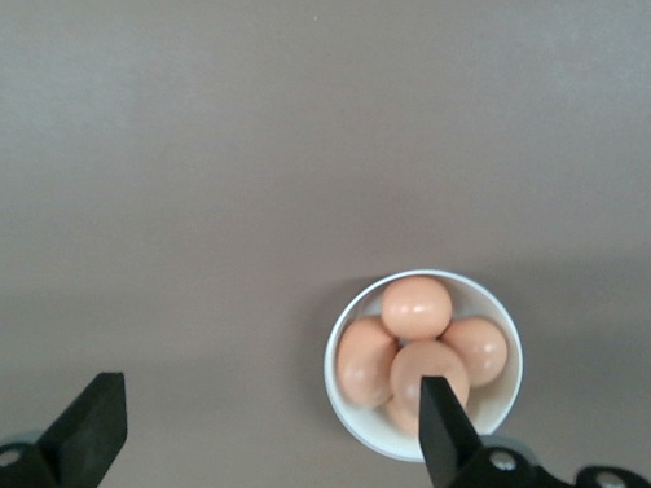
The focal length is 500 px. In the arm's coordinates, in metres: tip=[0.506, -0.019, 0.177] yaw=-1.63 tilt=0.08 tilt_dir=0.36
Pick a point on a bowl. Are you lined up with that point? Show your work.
Bowl: at (341, 403)
Spot straight below the gripper: (300, 280)
Gap right in the picture ≈ 0.026 m
Gap up in the picture ≈ -0.069 m
Picture right, in the arm's axes = (cos(yaw), sin(yaw)) = (cos(-1.63), sin(-1.63)) = (-0.059, -0.998)
Picture up, in the arm's axes = (-sin(yaw), cos(yaw)) = (0.998, -0.059)
Move = gap right * picture right + gap up * picture up = 0.026 * (-0.059, -0.998) + (-0.069) * (0.998, -0.059) = (-0.070, -0.022) m
Target = tip + move = (0.506, -0.019) + (-0.070, -0.022) = (0.436, -0.041) m
Length of the move = sqrt((-0.070)^2 + (-0.022)^2) = 0.073 m
Lined up (within 0.02 m)? 0.073 >= 0.02, so no
